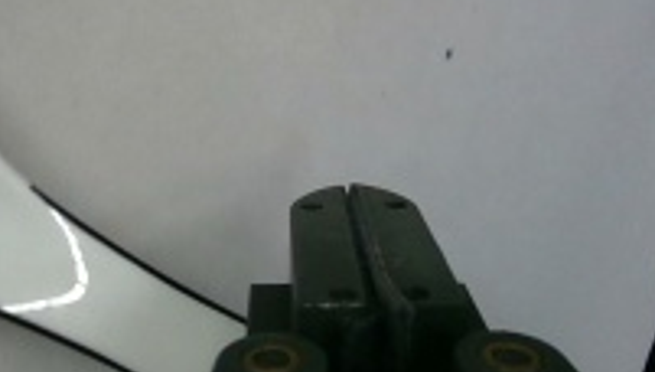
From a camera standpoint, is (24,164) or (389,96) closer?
(24,164)

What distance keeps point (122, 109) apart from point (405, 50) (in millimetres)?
54

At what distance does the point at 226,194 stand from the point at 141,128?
0.018m

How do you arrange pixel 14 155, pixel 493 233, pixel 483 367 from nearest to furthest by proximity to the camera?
1. pixel 483 367
2. pixel 14 155
3. pixel 493 233

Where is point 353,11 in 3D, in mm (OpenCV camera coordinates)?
(5, -33, 134)

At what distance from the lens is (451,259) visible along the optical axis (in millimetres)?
128

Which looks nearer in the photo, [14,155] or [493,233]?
[14,155]

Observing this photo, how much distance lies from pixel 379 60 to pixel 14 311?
0.077 meters

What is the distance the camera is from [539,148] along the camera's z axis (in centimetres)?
13.8

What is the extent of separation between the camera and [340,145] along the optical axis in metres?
0.127

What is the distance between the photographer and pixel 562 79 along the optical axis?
5.65 inches

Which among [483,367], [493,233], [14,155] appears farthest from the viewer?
[493,233]

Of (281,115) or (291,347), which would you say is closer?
(291,347)

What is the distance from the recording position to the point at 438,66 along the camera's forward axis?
0.136 meters

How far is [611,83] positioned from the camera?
5.77 inches

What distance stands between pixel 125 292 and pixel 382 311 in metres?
0.034

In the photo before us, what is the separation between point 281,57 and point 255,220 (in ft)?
0.100

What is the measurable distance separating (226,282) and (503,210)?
0.053m

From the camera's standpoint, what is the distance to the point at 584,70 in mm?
146

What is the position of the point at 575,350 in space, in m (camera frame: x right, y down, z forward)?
(0.045, 0.030, 0.130)

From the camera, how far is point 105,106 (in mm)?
117

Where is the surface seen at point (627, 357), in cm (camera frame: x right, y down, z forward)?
(5.5, 3.2, 13.3)

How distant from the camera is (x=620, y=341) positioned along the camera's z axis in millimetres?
133
